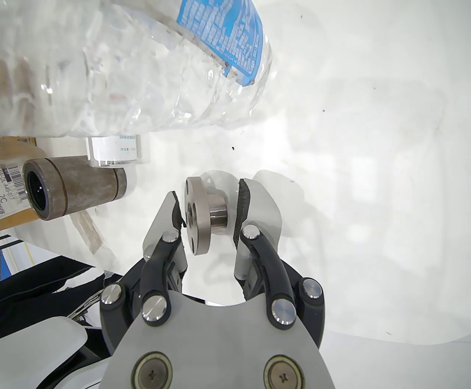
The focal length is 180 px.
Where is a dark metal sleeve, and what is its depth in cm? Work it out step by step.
Position in the image: (73, 183)
Endpoints: (68, 156), (83, 210)
Span in the image = sqrt((83 - 68)**2 + (210 - 156)**2) = 56 px
True span ~ 4.8 cm
Depth = focal length * true span / span in the image = 180 * 4.8 / 56 = 15.4 cm
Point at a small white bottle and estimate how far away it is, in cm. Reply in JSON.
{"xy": [117, 148], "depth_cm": 14.7}
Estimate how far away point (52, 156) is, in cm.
25.0
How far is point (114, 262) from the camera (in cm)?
23.2
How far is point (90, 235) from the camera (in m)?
0.245
